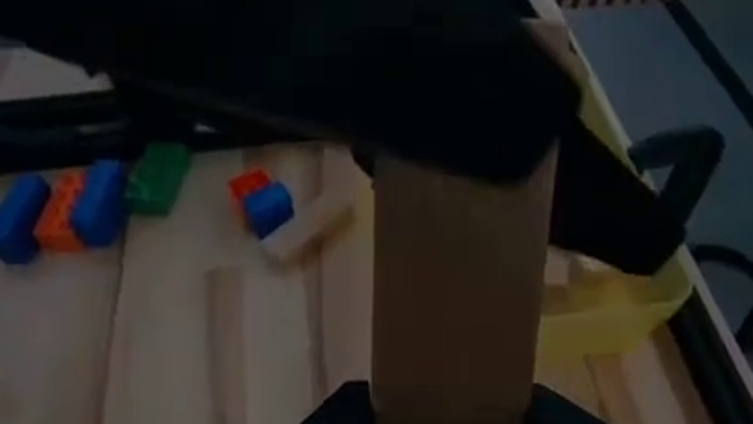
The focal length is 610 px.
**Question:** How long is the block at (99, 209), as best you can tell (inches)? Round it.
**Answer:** Around 3 in.

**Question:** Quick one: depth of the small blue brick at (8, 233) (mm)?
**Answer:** Around 441 mm.

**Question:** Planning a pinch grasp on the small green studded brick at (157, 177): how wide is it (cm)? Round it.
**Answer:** Around 4 cm.

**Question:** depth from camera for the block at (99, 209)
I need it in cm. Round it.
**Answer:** Around 45 cm.

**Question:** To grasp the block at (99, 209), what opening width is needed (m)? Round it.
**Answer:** Around 0.03 m.

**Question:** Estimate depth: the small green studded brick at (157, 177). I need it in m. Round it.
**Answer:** Around 0.49 m.

